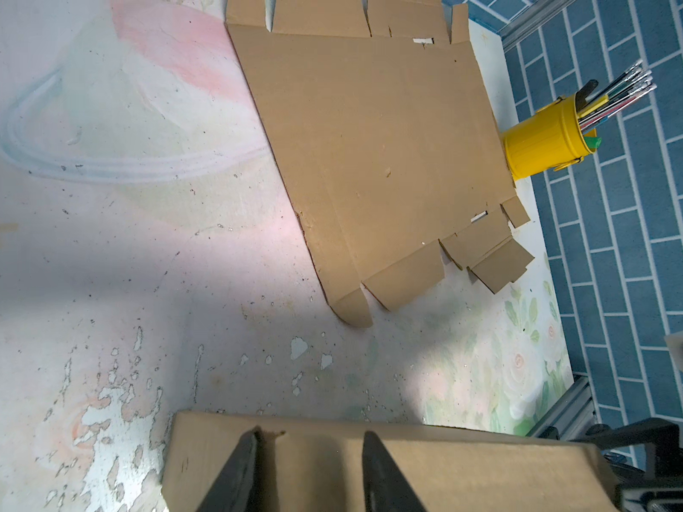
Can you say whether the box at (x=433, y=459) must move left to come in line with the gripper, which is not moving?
yes
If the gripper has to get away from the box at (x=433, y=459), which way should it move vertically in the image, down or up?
up
